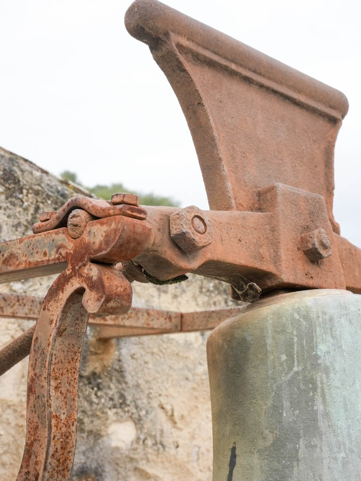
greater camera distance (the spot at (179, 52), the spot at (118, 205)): spot at (179, 52)
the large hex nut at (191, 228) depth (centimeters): 82.4
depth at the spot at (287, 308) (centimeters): 87.5
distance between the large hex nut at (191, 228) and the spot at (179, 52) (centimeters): 21.6
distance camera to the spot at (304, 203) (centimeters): 96.4
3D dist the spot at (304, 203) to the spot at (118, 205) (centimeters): 25.6
